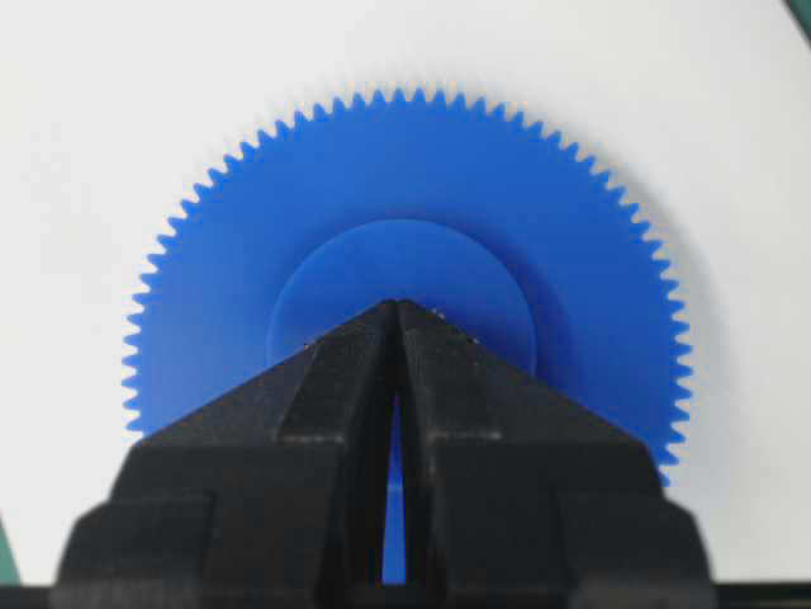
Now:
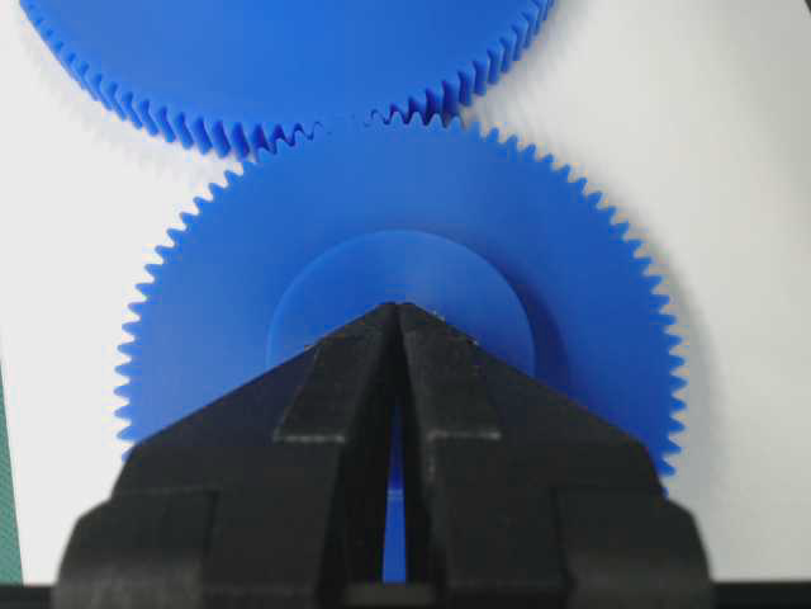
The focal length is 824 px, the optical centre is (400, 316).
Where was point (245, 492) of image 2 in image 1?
on the gripper
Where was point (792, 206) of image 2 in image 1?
out of view
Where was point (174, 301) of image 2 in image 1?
moved
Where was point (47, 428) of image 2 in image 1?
out of view
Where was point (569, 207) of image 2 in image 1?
moved
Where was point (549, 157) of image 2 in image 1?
moved
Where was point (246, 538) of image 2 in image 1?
on the gripper
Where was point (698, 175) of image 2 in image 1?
out of view
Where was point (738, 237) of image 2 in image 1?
out of view
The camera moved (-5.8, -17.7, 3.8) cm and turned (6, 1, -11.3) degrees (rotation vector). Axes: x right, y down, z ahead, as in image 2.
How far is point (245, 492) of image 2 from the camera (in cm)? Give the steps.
In image 1: it moves with the camera, so can't triangulate
Depth: about 7.5 cm
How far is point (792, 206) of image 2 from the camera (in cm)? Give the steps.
In image 1: out of view, so can't triangulate
Depth: about 19.5 cm
